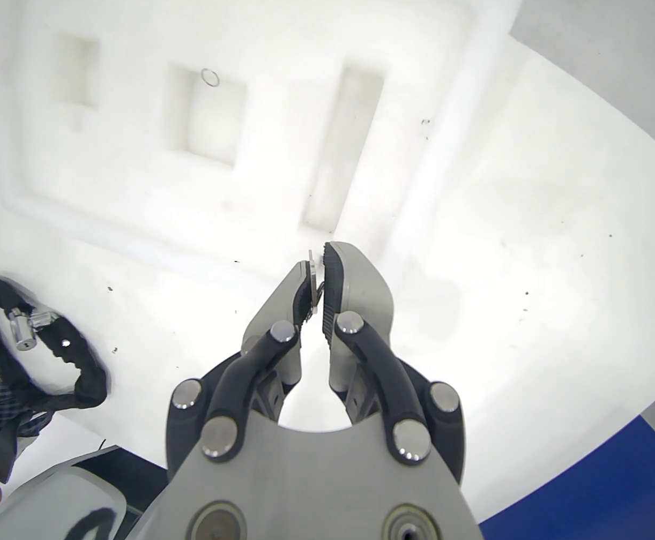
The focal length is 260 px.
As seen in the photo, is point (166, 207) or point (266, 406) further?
point (166, 207)

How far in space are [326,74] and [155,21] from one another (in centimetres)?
12.2

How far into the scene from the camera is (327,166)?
17.8cm

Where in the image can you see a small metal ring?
[210, 77]

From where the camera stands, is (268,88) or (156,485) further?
(156,485)

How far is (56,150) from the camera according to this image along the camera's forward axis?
0.640 ft

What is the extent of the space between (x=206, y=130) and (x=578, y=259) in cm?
28.9

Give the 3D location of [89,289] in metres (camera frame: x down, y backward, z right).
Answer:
(0.020, -0.251, -0.246)

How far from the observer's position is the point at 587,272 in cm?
18.2

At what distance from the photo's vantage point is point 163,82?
165 mm

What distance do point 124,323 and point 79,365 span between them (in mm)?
85

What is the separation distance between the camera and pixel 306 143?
172 mm

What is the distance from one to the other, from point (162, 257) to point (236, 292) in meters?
0.07

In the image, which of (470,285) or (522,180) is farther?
(470,285)

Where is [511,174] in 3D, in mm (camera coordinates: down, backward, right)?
(-64, -163, 122)

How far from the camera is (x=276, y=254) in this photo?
0.21 m

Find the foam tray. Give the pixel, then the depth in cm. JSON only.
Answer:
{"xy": [150, 148], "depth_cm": 18.5}

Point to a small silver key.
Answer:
(313, 288)

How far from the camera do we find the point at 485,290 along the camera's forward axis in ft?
0.65

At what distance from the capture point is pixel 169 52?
6.19 inches
